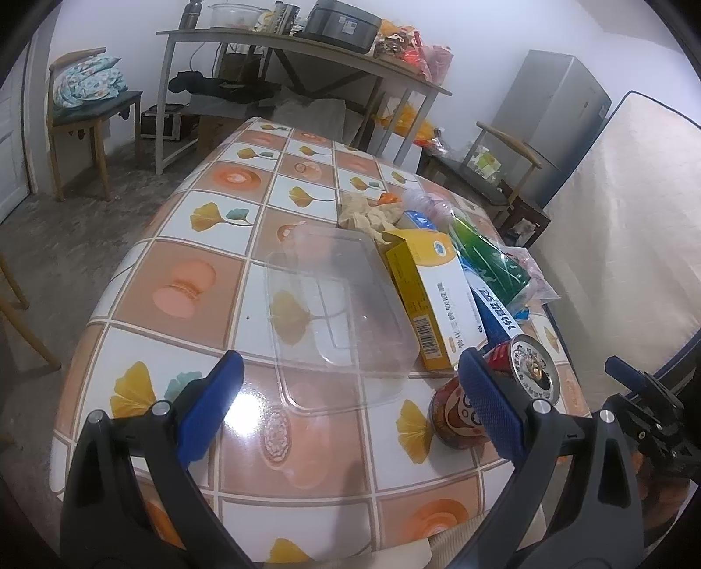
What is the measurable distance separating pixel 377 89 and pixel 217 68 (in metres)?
1.022

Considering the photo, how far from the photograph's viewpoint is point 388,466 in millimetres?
152

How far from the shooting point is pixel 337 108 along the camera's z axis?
4.254 feet

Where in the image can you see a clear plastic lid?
(338, 307)

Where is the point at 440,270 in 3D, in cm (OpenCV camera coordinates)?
(7.9, -0.7, 23.1)

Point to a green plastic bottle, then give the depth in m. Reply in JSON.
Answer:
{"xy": [486, 258], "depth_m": 0.296}

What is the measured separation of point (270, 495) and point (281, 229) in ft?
0.819

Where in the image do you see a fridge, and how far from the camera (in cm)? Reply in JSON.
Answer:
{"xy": [556, 127], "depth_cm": 127.6}

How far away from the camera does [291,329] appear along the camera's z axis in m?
0.204

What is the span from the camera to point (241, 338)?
17.9cm

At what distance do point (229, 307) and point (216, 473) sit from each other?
12.4 centimetres

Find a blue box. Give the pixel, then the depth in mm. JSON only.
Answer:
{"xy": [494, 311], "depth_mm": 245}

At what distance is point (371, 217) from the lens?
1.019 feet

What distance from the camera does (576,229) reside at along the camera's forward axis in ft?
4.253

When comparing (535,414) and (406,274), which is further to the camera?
(406,274)

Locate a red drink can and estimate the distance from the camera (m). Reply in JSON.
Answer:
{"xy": [457, 414], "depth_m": 0.165}

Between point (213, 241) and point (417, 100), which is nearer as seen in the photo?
point (213, 241)

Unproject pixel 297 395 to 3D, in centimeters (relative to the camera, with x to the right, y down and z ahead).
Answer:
(-3.7, 8.0, 17.0)

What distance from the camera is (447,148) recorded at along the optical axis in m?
1.814

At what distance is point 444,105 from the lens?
182.2 centimetres

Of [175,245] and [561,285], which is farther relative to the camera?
[561,285]

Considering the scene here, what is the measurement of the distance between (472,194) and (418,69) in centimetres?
59.4

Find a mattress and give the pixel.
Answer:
(630, 245)
